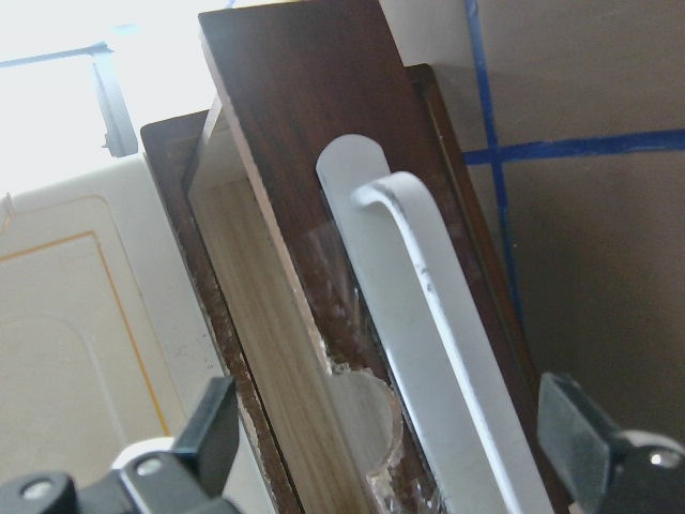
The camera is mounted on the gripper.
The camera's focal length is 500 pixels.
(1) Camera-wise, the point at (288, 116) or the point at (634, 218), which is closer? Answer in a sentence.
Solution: I'd say the point at (288, 116).
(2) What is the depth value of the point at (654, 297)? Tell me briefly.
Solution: Looks like 26.4cm.
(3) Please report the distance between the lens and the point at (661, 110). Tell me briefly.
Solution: About 22.8cm from the camera.
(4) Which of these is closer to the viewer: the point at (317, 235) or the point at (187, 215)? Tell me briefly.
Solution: The point at (317, 235), by the look of it.
